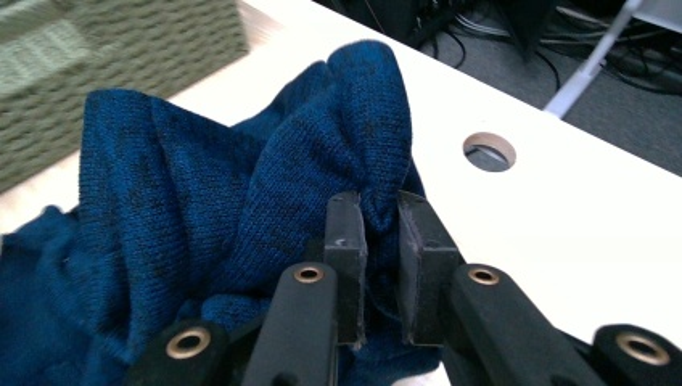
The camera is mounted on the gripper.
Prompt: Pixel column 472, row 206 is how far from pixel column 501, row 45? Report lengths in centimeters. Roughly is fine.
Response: 165 cm

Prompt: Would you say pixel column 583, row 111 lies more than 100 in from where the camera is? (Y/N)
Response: N

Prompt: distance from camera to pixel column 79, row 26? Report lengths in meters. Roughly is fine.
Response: 0.28 m

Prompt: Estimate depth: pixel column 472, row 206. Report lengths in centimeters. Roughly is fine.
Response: 29 cm

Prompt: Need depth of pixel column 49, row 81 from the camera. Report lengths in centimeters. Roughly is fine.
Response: 29 cm

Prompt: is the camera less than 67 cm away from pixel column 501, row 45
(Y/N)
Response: N

